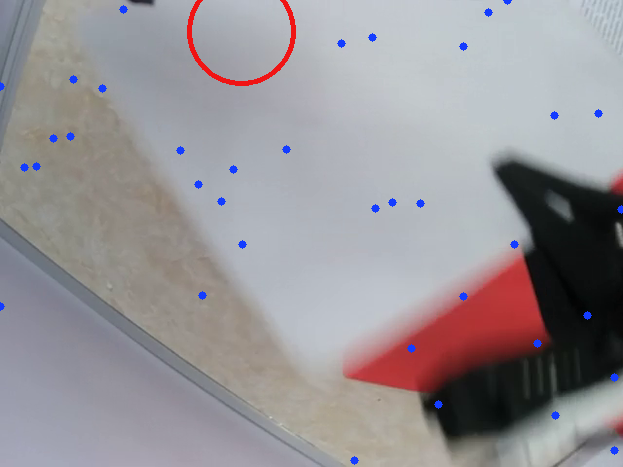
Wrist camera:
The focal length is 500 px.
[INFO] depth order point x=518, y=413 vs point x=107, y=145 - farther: point x=107, y=145
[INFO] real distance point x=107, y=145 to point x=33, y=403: 27.4 cm
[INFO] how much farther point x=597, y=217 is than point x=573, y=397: 7.1 cm
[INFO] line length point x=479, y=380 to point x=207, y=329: 44.3 cm
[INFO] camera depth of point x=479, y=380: 13.0 cm
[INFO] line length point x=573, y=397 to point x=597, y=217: 10.2 cm
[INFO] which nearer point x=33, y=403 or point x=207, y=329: point x=33, y=403
